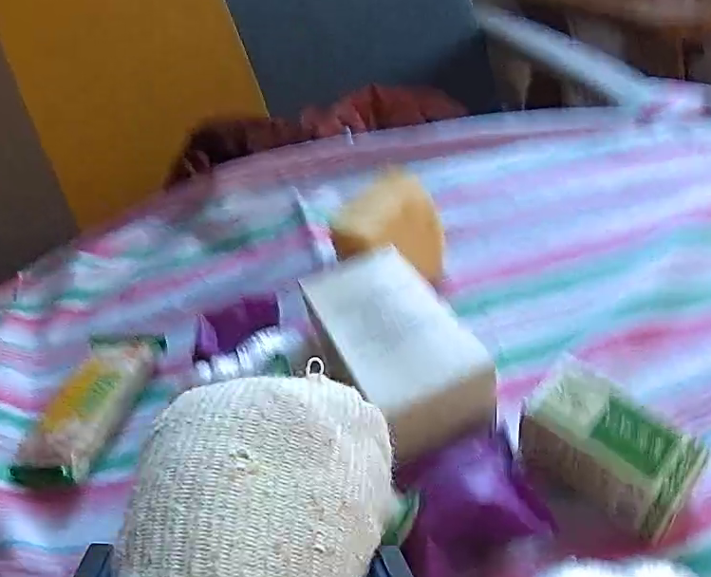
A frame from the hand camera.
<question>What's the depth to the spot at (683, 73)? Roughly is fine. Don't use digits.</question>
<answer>seven hundred forty-four millimetres</answer>
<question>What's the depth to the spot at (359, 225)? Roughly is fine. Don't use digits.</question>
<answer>three hundred four millimetres</answer>
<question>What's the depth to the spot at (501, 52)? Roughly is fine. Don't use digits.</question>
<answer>eight hundred fifty-nine millimetres</answer>
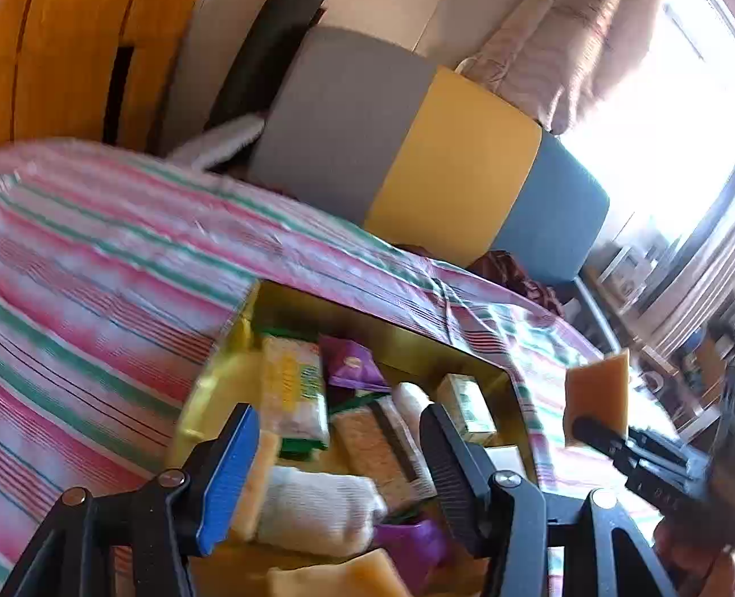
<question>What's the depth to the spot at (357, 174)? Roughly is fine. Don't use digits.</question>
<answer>nine hundred thirty-four millimetres</answer>
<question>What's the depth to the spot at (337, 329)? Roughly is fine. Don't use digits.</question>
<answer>three hundred sixteen millimetres</answer>
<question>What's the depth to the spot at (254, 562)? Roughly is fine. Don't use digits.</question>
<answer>one hundred sixty-two millimetres</answer>
